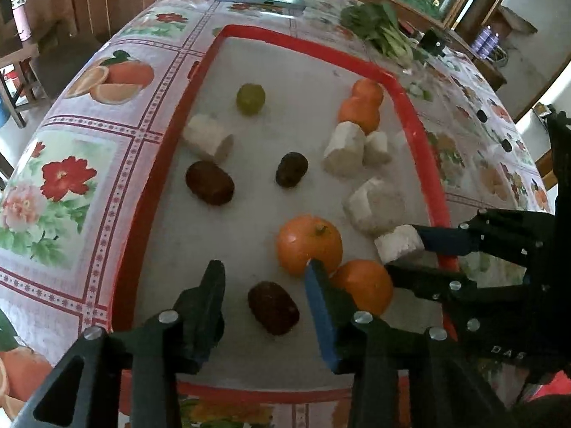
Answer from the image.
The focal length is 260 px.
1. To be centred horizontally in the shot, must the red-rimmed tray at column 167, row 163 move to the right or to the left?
right
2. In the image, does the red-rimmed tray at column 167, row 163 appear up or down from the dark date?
up
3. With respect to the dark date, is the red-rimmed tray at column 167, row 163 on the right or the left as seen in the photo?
left
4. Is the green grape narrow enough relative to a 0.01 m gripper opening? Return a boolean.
false
